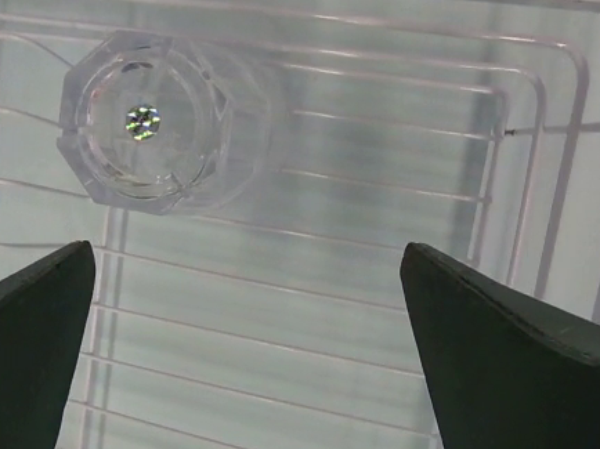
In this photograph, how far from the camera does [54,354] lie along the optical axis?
0.392 ft

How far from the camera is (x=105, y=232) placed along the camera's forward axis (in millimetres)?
310

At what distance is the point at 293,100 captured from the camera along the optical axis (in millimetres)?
284

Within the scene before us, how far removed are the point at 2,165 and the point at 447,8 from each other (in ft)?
0.882

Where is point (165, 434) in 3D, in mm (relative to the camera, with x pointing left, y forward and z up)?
(80, 320, -124)

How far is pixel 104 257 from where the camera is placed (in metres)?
0.312

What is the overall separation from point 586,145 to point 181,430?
265 mm

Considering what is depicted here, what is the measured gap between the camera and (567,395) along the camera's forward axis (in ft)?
0.246

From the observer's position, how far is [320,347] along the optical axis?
0.300 m

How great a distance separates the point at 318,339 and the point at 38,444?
0.199 metres

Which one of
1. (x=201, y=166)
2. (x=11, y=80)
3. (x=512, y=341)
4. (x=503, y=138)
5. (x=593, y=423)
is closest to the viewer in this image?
(x=593, y=423)

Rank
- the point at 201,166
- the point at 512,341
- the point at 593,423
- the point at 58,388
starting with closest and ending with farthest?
the point at 593,423 → the point at 512,341 → the point at 58,388 → the point at 201,166

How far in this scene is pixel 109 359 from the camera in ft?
1.044

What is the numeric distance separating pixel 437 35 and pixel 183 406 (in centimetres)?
24.7

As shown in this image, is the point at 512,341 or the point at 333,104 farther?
the point at 333,104

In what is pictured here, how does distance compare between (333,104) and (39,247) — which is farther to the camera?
(39,247)

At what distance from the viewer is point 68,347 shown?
0.128m

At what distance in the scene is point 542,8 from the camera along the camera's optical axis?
26.2cm

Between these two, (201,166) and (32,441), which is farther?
(201,166)

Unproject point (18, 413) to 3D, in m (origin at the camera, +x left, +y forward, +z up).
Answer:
(0.055, 0.102, -0.037)

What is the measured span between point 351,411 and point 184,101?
0.647 feet

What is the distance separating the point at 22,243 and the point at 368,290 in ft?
0.685

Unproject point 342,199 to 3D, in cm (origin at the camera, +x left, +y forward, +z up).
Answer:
(-2.2, 28.7, 1.3)
